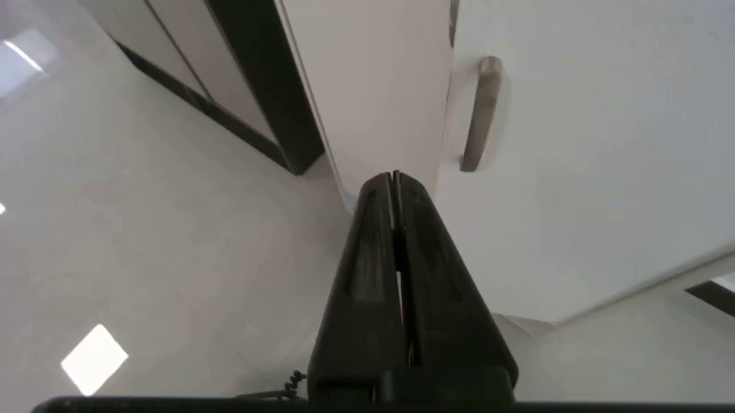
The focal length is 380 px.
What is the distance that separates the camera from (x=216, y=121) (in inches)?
44.86

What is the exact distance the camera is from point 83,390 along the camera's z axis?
86.7cm

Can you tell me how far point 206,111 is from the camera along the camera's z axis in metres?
1.138

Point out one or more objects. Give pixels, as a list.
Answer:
- handle [482, 113]

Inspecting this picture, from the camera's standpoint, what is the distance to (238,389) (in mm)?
826
